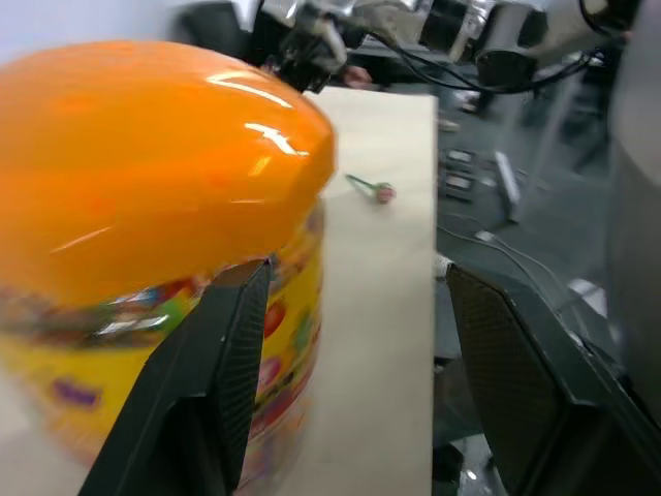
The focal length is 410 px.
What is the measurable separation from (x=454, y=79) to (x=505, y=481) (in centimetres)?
45.0

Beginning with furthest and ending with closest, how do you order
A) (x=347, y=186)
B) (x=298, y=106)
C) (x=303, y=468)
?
1. (x=347, y=186)
2. (x=303, y=468)
3. (x=298, y=106)

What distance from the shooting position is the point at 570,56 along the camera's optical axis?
0.413m

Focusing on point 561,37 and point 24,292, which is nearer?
point 24,292

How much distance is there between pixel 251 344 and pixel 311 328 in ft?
0.274

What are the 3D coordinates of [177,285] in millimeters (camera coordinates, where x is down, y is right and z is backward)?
(10, -40, -108)

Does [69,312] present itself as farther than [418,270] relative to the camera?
No

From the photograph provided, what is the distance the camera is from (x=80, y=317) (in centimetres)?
10.5

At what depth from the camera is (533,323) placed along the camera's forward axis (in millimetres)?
68

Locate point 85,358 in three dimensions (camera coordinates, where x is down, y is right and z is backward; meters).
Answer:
(0.031, -0.069, -0.114)

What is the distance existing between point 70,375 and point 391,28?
1.262ft

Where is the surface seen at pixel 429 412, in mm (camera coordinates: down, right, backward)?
(116, 70, -287)

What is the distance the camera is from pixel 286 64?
0.392 m

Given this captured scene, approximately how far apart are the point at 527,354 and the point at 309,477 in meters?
0.221

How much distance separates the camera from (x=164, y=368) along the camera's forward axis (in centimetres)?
6.4

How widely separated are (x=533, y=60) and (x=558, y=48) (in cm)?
2.2

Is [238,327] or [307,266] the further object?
[307,266]

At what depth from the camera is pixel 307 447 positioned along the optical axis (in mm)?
260

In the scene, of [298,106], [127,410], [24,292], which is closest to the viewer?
[127,410]

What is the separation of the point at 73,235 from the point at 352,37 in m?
0.372

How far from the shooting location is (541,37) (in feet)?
1.223

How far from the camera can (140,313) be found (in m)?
0.108

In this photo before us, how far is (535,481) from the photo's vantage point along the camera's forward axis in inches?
2.51
